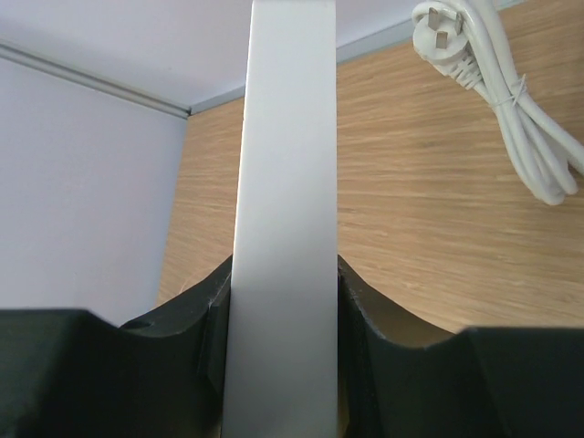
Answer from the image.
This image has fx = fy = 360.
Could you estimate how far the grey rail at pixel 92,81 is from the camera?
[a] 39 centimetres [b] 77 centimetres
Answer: b
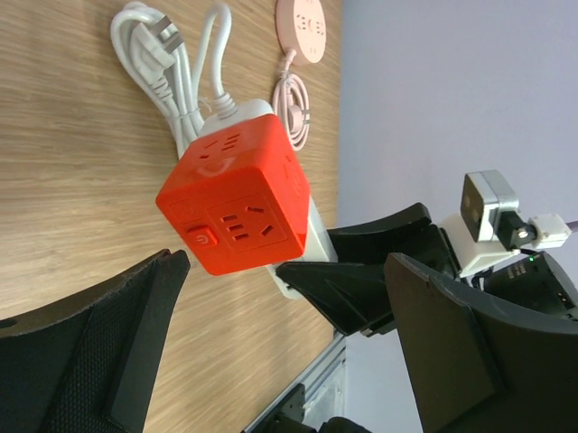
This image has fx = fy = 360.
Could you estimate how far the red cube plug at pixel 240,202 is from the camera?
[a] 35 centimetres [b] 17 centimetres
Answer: b
